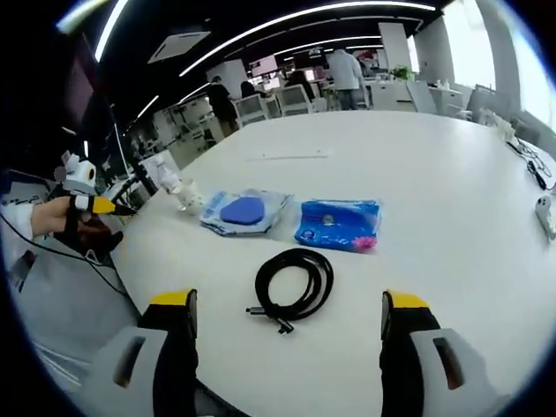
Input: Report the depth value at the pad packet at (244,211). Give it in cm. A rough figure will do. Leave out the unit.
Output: 39
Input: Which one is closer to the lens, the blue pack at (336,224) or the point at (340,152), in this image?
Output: blue pack at (336,224)
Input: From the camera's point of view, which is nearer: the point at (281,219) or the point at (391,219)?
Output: point at (391,219)
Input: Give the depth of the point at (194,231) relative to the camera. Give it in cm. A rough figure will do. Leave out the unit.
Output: 41
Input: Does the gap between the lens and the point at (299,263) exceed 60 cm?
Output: no
